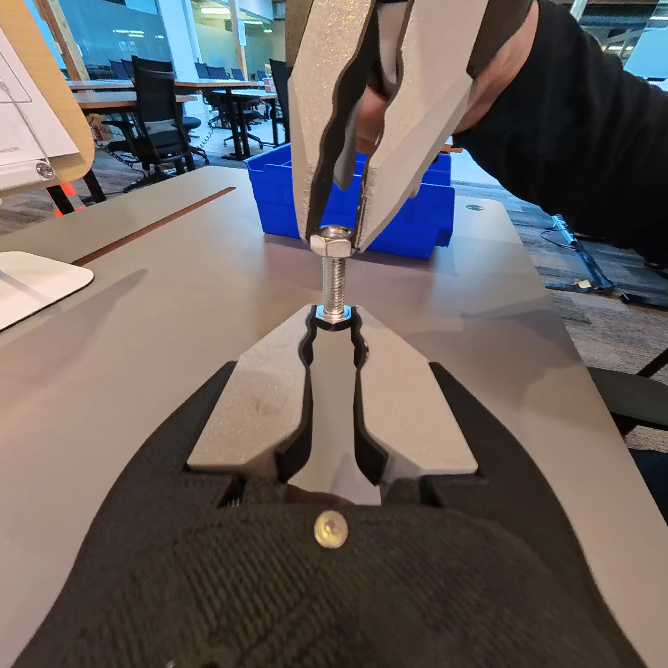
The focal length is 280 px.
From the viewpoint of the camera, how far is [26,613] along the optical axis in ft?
0.430

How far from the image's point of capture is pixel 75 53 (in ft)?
12.488

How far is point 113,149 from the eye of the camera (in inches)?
95.72

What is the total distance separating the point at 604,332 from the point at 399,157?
6.735 feet

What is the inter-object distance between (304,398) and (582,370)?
0.300 m

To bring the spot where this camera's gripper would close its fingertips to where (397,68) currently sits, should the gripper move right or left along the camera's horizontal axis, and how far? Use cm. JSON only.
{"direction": "right", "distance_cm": 2.3}

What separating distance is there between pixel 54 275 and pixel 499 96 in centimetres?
47.2

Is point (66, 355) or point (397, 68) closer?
point (397, 68)

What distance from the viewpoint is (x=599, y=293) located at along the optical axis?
6.052 ft

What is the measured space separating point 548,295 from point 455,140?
0.244m

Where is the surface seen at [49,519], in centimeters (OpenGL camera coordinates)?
(-16.1, -10.5, -15.9)

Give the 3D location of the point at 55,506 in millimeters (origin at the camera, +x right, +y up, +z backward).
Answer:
(-163, -101, -163)

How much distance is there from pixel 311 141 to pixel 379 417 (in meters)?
0.100

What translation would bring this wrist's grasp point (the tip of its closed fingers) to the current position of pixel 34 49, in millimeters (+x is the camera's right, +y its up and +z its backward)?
(-261, 235, -93)

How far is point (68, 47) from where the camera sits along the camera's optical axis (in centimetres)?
370.3

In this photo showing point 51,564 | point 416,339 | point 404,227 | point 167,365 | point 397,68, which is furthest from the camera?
point 404,227

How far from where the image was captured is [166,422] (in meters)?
0.073

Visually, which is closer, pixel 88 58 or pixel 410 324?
pixel 410 324

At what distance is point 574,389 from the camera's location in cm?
24.4

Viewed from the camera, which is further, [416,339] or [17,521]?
[416,339]

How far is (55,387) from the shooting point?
22.3 cm

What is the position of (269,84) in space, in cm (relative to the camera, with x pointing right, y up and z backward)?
(-93.1, 362.7, -406.6)

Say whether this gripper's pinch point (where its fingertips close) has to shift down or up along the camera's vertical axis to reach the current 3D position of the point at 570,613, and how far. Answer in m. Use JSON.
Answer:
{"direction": "down", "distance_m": 0.056}

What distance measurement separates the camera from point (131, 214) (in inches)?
19.39

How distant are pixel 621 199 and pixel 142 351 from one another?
0.416 metres

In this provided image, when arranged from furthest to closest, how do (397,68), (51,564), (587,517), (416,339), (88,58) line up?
1. (88,58)
2. (416,339)
3. (587,517)
4. (51,564)
5. (397,68)

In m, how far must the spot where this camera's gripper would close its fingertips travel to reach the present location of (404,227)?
0.276
